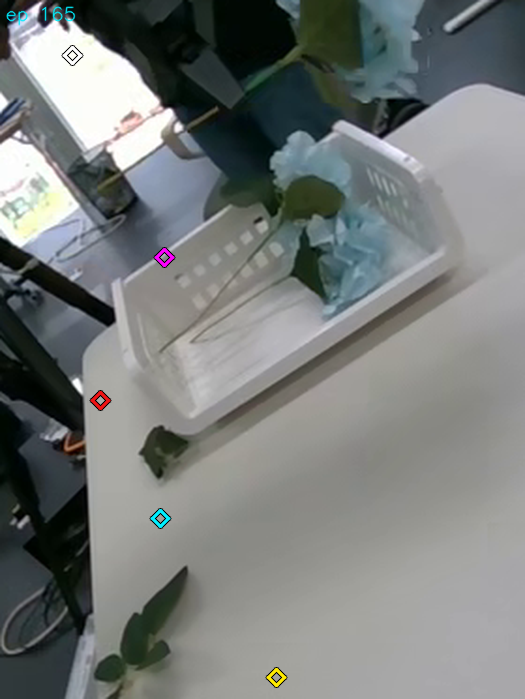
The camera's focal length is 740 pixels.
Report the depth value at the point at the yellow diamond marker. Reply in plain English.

Roughly 534 millimeters from the viewpoint.

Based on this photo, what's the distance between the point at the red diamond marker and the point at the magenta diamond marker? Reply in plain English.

About 217 millimeters, straight-line.

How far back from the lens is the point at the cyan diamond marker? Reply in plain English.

It's 747 millimeters away.

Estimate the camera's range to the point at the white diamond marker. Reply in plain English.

About 4116 millimeters.

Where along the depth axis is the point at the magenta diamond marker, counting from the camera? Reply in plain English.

The depth is 962 millimeters.

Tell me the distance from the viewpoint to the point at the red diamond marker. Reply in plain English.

It's roughly 1009 millimeters from the lens.

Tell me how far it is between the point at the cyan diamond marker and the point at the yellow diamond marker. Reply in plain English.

252 millimeters or so.

